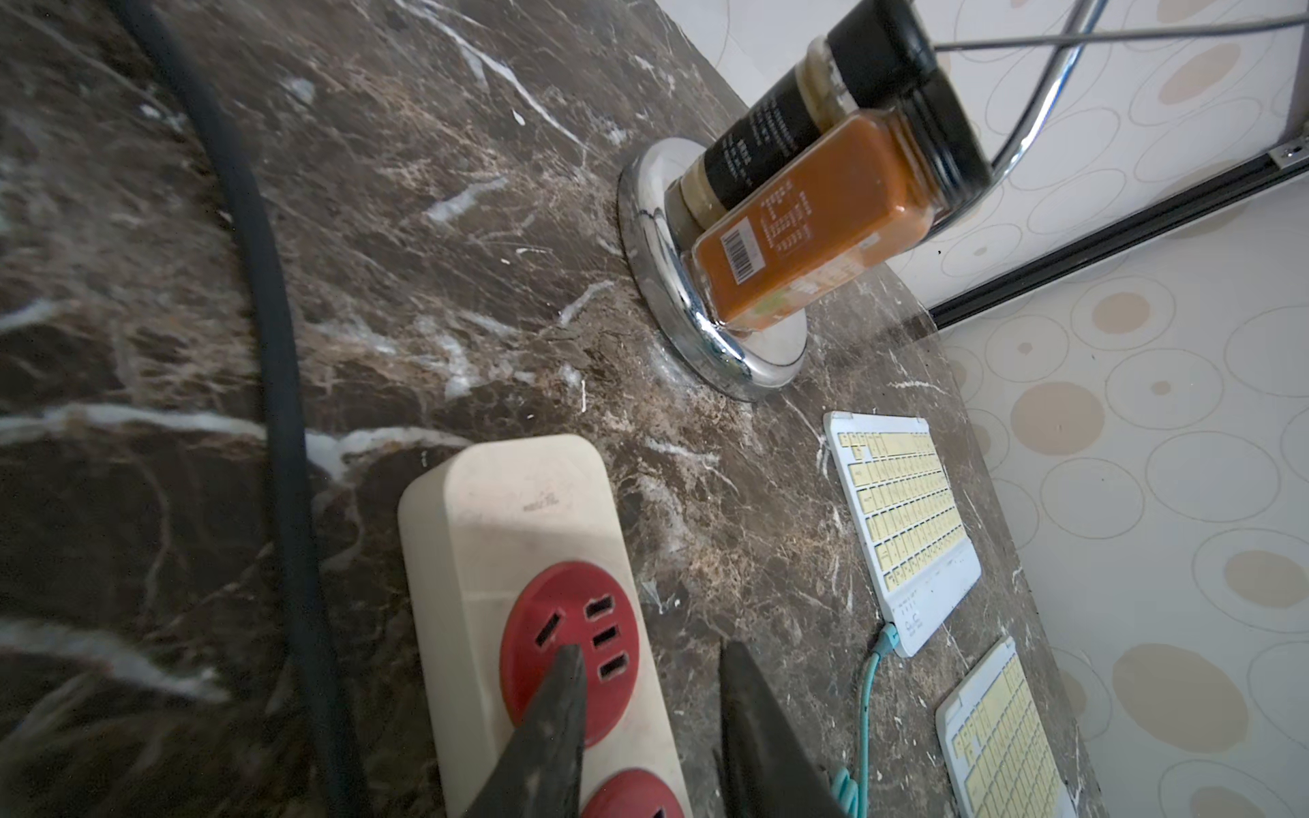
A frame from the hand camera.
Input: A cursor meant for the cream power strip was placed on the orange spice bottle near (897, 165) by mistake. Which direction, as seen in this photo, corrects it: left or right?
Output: left
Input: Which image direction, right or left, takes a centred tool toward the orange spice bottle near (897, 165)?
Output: right
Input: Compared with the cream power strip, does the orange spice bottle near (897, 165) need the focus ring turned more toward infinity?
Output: yes
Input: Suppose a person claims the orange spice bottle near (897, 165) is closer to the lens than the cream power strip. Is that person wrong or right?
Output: wrong
